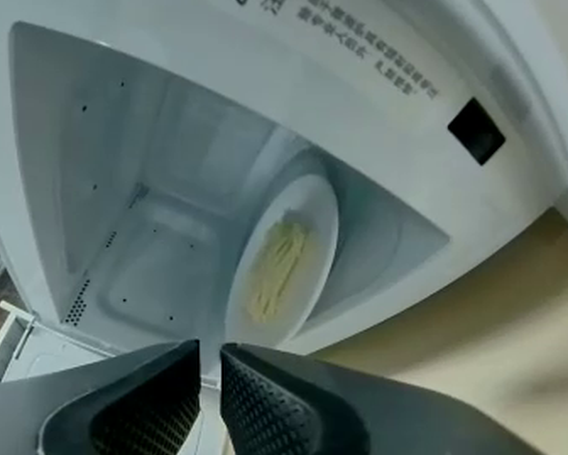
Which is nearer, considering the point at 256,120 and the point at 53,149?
the point at 53,149

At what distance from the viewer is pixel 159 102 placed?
0.917 feet

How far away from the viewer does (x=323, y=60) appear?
0.058m

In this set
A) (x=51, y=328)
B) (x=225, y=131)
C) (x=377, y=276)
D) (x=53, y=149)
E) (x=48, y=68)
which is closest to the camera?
(x=48, y=68)

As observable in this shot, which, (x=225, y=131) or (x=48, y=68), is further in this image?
(x=225, y=131)

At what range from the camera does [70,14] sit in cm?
3.6

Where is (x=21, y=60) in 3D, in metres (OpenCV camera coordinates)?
(-0.081, -0.056, 0.044)

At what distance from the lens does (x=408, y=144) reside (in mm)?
78

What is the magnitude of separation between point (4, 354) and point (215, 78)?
2.445 m

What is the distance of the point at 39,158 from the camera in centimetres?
8.0

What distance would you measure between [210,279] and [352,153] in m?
0.311

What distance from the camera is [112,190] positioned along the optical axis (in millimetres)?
257

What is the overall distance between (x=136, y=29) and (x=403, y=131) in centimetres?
7.8

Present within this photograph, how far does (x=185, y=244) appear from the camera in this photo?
365 mm

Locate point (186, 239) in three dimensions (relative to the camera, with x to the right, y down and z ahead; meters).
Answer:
(-0.147, 0.020, 0.371)

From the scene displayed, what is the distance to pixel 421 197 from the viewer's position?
0.306 ft

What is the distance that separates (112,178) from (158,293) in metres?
0.157

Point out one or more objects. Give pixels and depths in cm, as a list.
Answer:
- plate (284, 263): 18.3 cm
